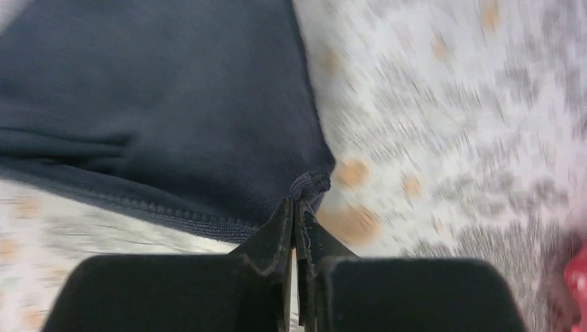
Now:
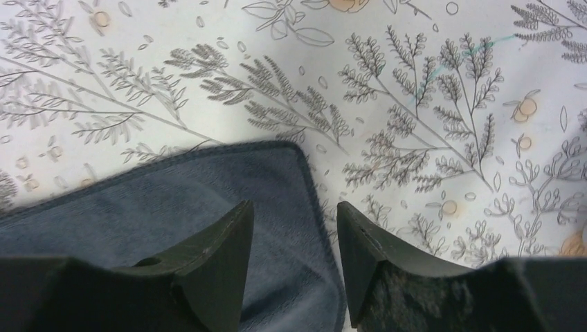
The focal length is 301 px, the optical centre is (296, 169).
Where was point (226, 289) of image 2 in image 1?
on the gripper
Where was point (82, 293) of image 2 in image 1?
on the gripper
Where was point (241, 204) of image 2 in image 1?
on the gripper
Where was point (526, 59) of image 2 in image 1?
out of view
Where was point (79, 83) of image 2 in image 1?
out of view
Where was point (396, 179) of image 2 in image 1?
out of view
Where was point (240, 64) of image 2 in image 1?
out of view
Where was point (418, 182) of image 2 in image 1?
out of view
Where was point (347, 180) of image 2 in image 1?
out of view
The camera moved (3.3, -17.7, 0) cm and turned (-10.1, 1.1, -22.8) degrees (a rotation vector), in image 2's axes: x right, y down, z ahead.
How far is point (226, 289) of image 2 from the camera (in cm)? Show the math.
Same point in image 1: it moves with the camera, so can't triangulate
Depth ~ 9.1 cm
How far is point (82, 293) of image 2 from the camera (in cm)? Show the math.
Same point in image 1: it moves with the camera, so can't triangulate
Depth ~ 3.6 cm
